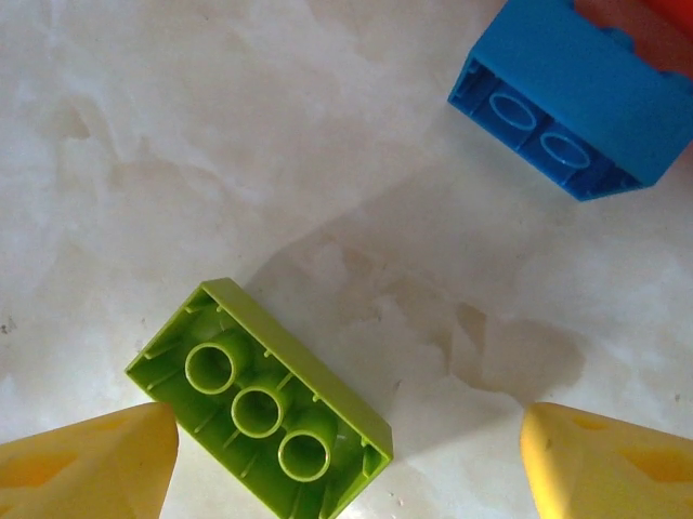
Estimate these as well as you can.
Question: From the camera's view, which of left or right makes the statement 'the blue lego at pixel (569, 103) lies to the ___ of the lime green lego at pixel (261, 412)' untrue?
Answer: Left.

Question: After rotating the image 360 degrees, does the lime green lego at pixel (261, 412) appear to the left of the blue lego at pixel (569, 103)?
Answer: Yes.

